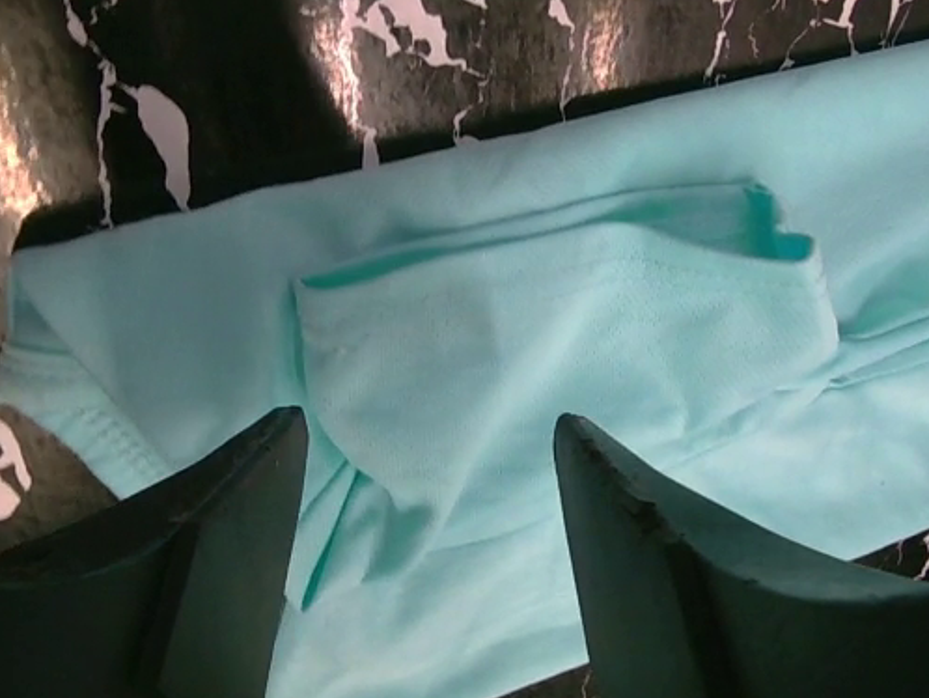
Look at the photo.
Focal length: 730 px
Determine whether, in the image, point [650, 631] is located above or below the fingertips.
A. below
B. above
A
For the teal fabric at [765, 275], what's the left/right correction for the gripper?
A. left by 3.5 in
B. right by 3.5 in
B
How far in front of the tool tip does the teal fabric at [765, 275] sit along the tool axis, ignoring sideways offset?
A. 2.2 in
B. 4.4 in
A
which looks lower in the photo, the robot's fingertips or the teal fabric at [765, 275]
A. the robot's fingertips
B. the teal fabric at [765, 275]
A
